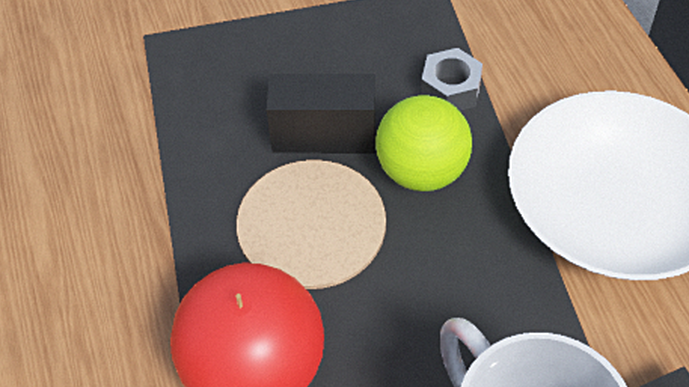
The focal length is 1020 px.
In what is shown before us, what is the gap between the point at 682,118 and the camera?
652 mm

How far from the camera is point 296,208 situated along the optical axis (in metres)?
0.652

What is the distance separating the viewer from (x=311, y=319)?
0.546 m

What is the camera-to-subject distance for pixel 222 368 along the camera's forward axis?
0.525 metres

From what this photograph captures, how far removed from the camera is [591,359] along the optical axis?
1.601 feet

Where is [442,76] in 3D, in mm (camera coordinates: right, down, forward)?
(69, -83, 713)

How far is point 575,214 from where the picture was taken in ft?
2.112

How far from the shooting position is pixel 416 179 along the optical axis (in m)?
0.627

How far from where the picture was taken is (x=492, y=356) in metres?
0.491
